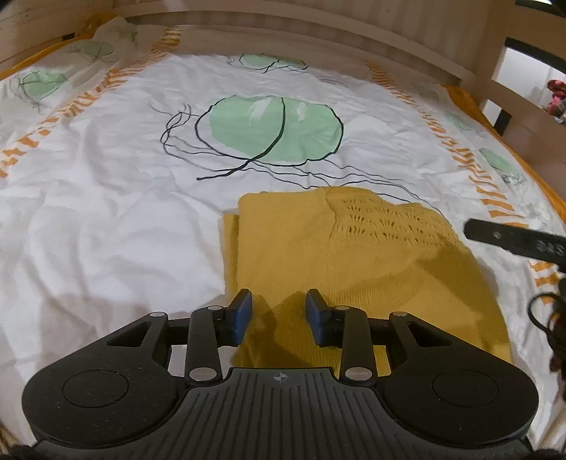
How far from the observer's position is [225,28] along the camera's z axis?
0.796m

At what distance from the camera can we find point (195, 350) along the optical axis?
0.072 m

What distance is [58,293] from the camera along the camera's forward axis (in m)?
0.139

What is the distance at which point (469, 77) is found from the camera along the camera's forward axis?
2.602 ft

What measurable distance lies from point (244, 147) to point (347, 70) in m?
0.687

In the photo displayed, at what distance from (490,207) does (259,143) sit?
374mm

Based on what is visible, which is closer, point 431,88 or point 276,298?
point 276,298

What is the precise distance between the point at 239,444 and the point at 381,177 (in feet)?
1.049

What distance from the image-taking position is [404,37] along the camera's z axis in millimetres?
763

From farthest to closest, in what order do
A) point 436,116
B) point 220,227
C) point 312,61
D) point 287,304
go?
1. point 312,61
2. point 436,116
3. point 220,227
4. point 287,304

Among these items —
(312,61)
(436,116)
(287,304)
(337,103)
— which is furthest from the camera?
(312,61)

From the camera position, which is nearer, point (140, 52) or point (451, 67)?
point (140, 52)

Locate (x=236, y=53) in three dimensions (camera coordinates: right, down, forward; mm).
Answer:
(-139, -614, 717)

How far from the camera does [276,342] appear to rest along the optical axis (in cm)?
13.5

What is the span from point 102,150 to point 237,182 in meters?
0.192

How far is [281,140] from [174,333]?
0.959 ft

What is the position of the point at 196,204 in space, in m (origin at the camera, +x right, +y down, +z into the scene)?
(-0.073, -0.029, 0.227)

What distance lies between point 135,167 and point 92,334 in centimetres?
19.1

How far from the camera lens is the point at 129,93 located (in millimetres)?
411

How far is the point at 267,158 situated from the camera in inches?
11.60

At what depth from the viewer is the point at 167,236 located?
0.195 m

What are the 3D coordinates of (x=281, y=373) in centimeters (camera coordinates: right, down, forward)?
(0.1, 3.6, 6.3)

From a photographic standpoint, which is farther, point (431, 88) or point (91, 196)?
point (431, 88)
